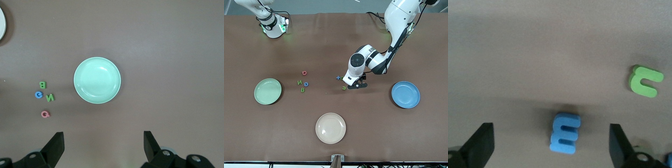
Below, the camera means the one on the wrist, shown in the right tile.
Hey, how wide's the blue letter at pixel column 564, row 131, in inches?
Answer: About 0.9 in.
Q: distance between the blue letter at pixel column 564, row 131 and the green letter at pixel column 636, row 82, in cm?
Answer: About 7.6 cm.
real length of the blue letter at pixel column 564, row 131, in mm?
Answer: About 39 mm.
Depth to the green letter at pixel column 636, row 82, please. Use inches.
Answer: About 6.7 in.
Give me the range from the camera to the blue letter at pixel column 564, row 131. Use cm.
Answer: About 18.5 cm.
